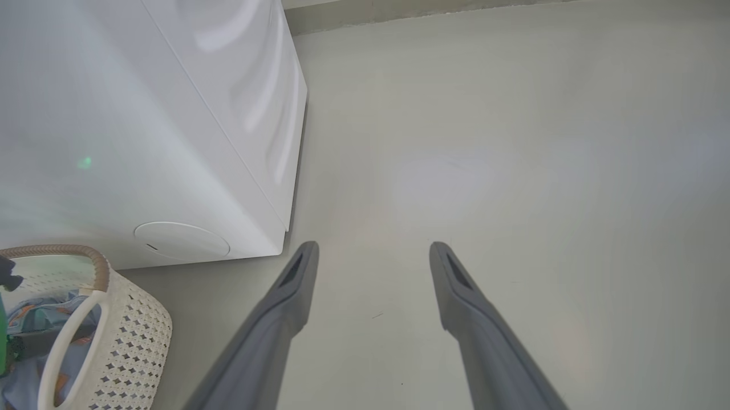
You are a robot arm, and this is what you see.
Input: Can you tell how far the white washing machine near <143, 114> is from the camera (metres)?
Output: About 0.189 m from the camera.
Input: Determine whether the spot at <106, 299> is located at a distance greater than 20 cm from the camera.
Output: yep
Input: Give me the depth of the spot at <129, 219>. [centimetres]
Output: The depth is 29.4 cm.
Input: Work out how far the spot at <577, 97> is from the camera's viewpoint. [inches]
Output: Roughly 19.9 in.
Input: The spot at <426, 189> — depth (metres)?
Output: The spot at <426, 189> sits about 0.431 m away.
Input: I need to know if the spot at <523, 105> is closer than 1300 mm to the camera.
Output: yep
